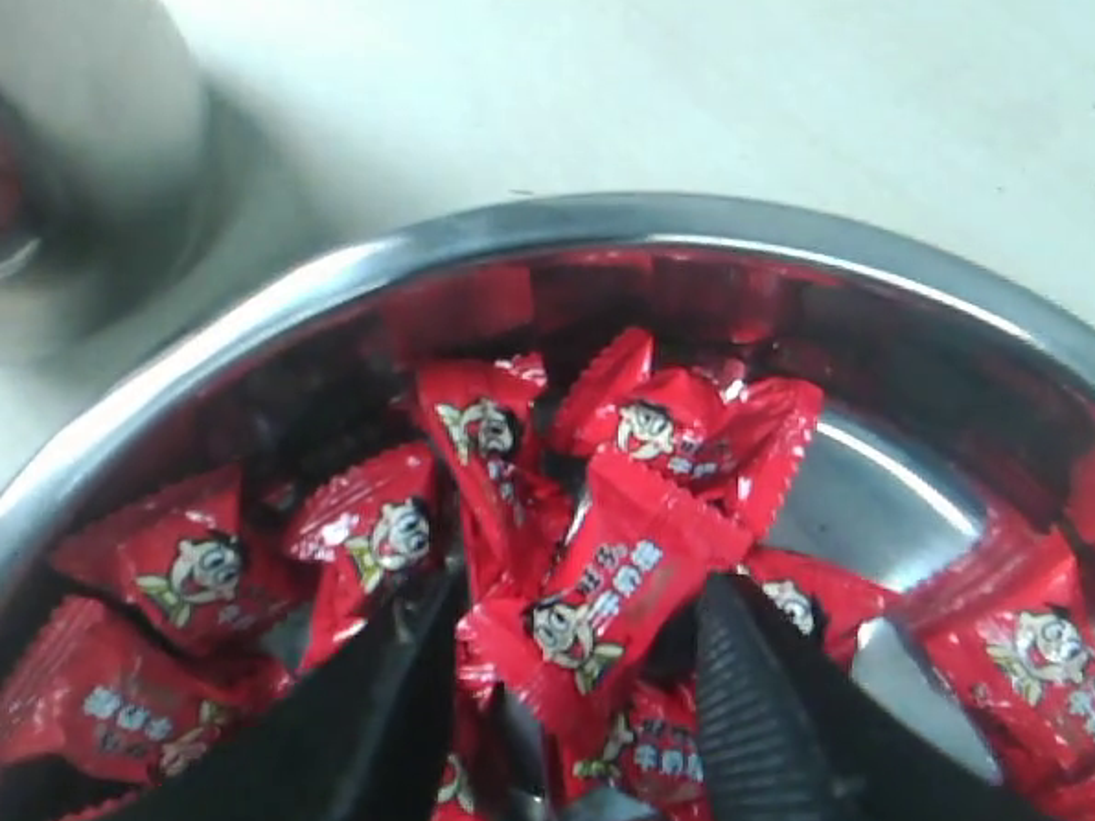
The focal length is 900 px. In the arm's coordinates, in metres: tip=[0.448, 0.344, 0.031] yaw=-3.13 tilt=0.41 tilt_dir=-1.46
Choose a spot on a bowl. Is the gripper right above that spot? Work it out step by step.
Bowl: pixel (979, 405)
Spot straight below the gripper: (586, 599)
Gap right in the image ≈ 0.062 m
Gap up in the image ≈ 0.032 m
Image right, in the arm's axes = (cos(yaw), sin(yaw)) = (cos(-3.13), sin(-3.13)) = (-1.000, -0.012)
Image up, in the arm's axes = (-sin(yaw), cos(yaw)) = (0.012, -1.000)
Move = gap right · image right + gap up · image up = 0.062 · (-1.000, -0.012) + 0.032 · (0.012, -1.000) = (-0.062, -0.033) m
Target = tip + move = (0.448, 0.344) + (-0.062, -0.033) = (0.386, 0.311) m
Length of the move = √((-0.062)² + (-0.033)²) = 0.070 m
Lined up (within 0.02 m)? 0.070 ≥ 0.02, so no
